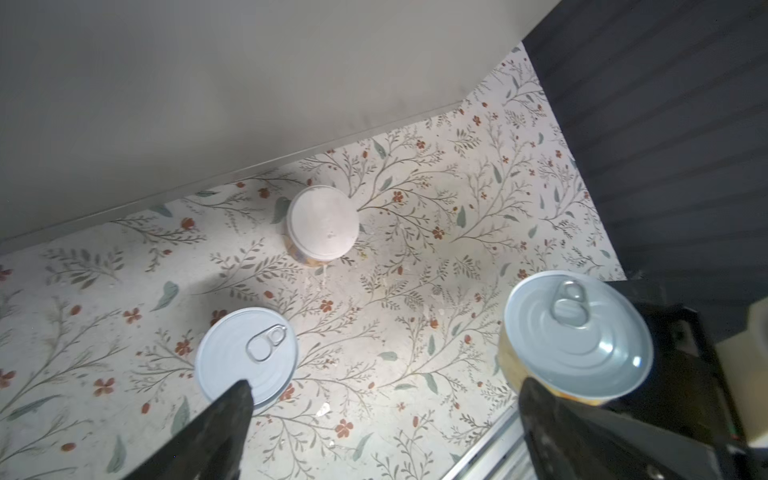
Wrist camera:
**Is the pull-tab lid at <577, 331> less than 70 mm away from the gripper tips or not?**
no

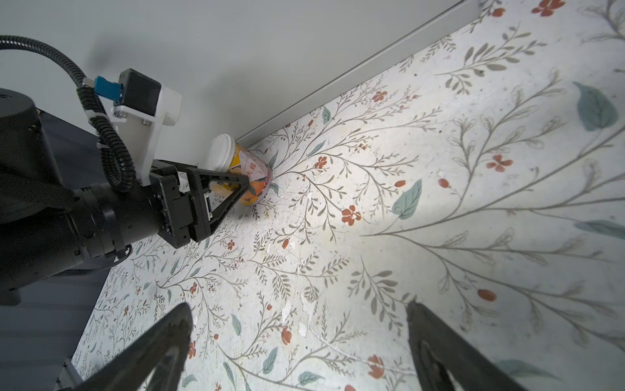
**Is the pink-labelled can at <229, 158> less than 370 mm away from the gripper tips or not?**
yes

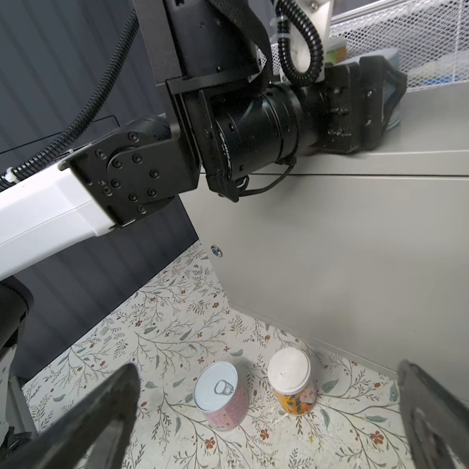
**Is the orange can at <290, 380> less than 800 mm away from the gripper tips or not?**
yes

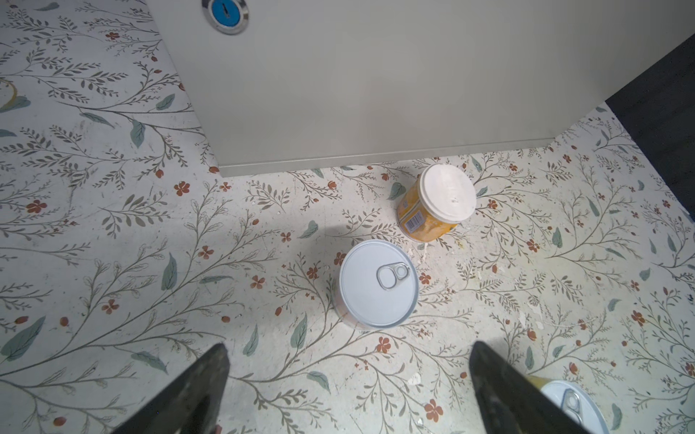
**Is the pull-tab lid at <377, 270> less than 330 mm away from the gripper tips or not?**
yes

